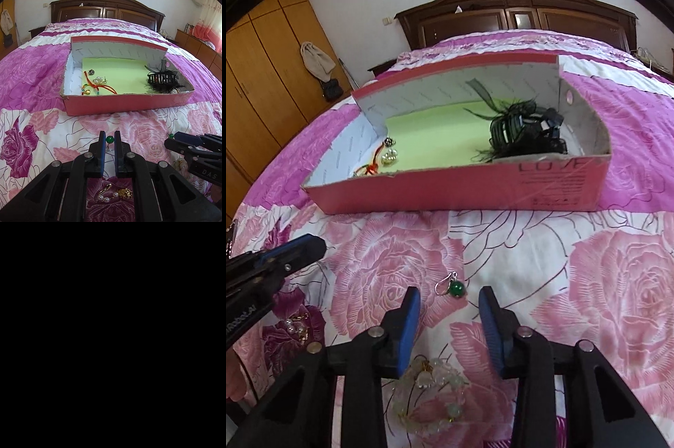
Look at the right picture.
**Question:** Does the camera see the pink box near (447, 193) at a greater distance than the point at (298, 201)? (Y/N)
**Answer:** N.

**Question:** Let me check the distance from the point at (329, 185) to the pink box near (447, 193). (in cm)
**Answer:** About 10.4 cm.

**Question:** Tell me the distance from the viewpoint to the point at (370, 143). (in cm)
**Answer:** About 28.7 cm.

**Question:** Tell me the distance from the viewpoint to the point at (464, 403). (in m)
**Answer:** About 0.080 m.

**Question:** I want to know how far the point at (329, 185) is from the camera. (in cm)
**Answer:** About 16.1 cm.

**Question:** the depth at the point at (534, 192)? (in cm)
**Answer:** About 12.9 cm.

